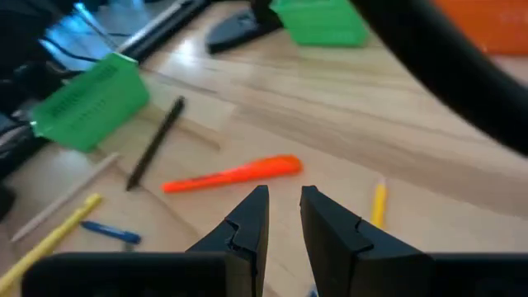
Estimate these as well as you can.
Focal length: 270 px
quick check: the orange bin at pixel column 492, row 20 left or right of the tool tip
right
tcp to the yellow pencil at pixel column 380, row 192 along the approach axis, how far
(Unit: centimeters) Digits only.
6.5
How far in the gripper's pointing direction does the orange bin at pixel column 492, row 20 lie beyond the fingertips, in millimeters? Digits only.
130
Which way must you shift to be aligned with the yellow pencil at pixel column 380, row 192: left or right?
right
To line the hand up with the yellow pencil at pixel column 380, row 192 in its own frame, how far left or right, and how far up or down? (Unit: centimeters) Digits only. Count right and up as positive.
[7.1, -3.6]
